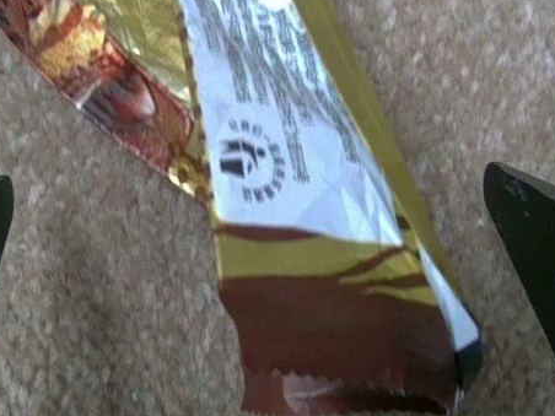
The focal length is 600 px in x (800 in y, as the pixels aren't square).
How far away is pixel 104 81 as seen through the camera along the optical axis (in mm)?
122

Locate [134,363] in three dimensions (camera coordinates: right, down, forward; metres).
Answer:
(-0.033, 0.027, 0.135)

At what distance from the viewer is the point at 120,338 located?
136mm

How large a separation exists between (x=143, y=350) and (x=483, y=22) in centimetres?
10.3

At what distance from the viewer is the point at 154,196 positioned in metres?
0.14

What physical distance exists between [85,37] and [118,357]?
5.5cm

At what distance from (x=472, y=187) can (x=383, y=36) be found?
0.04 m

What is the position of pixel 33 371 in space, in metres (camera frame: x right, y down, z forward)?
(-0.056, 0.028, 0.133)

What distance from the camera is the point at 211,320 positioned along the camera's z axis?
13.8 centimetres

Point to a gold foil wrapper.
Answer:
(188, 73)

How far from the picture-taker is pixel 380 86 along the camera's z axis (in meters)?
0.15

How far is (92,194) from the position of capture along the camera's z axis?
0.464ft

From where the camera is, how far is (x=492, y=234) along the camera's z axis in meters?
0.14

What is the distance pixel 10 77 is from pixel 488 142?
4.69 inches

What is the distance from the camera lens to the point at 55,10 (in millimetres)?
120
